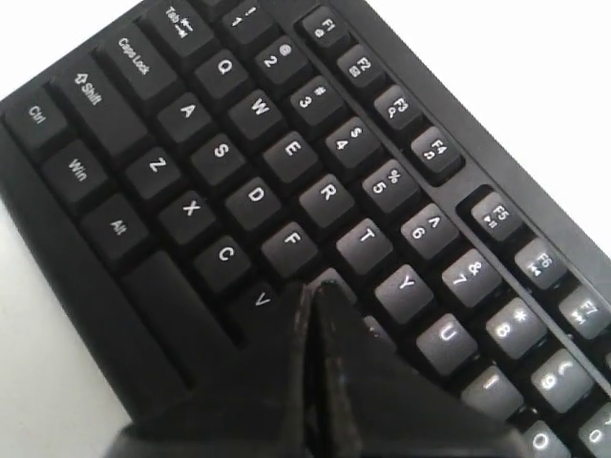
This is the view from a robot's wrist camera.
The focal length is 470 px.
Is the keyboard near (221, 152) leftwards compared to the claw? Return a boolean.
True
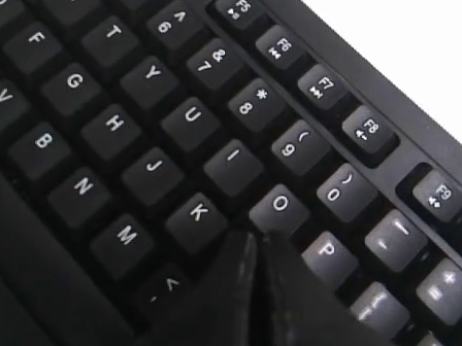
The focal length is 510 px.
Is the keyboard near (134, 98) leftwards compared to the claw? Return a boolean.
True
